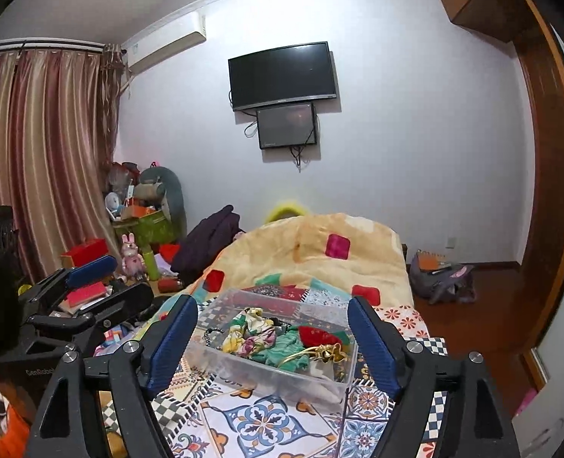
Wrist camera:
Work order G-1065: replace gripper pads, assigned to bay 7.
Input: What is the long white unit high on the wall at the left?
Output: It is a wall-mounted air conditioner.
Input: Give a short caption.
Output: Robot grippers over a bin of cloths
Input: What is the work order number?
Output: The work order number is G-1065.
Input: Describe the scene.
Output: Two black robot grippers with blue pads reach over a bed in a room with pale walls. A clear plastic bin of colorful cloth items sits on a patterned sheet, with a rumpled yellowish blanket behind it. Two dark screens and an air conditioner are mounted high on the walls, and striped curtains hang on the left.
Input: How far into the scene is the point near (278, 351), counting from the camera (cm)?
Output: 29.6
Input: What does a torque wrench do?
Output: It tightens a bolt or nut to a set amount of torque.
Input: Depth to pixel (455, 121), please. Report lengths in cm.
Output: 119.7
